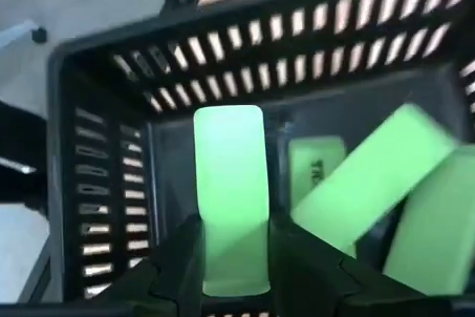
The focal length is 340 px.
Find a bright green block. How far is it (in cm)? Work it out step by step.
Location: (232, 171)
Edge pixels: (228, 106), (237, 295)
Size in the image = √((237 − 228)² + (295 − 106)²) = 189 px
Physical size ≈ 5.5 cm
Distance = focal length × physical size / size in the image = 340 × 5.5 / 189 = 9.9 cm
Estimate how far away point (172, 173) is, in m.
0.162
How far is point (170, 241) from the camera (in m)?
0.084
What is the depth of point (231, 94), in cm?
15.6
